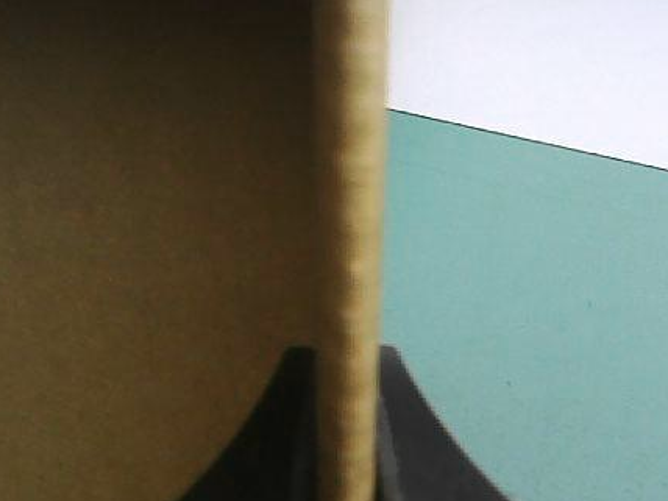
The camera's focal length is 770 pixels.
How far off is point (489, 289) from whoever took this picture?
56.6 centimeters
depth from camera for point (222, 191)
16.8 centimeters
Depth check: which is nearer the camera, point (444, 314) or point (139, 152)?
Point (139, 152)
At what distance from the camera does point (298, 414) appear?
9.7 centimeters
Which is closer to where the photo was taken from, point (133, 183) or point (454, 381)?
Point (133, 183)
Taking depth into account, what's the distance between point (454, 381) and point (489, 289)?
7.9 centimeters
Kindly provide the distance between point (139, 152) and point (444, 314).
40.9 centimeters
